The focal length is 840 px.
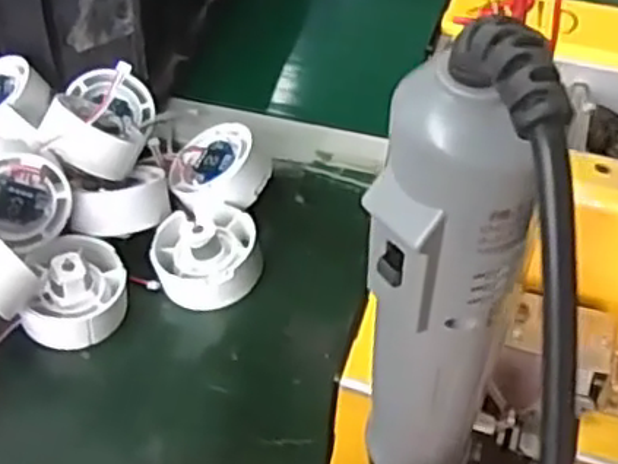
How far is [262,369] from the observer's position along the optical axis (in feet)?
1.33

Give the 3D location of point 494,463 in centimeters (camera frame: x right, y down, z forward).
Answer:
(6.5, 8.2, 31.8)

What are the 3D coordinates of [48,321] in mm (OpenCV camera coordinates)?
(-126, 43, 405)

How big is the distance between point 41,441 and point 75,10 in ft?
0.81

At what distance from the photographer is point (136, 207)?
442mm

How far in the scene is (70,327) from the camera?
1.329ft

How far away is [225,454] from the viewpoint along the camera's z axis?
37.5 centimetres

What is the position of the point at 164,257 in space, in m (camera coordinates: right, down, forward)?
(-0.076, 0.013, 0.437)

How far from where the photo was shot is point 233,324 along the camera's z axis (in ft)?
1.38

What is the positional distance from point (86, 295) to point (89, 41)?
6.73 inches

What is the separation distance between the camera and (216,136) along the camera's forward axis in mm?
477

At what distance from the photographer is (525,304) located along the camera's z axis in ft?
1.01

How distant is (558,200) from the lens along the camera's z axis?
13.3 centimetres

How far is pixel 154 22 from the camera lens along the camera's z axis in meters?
0.50
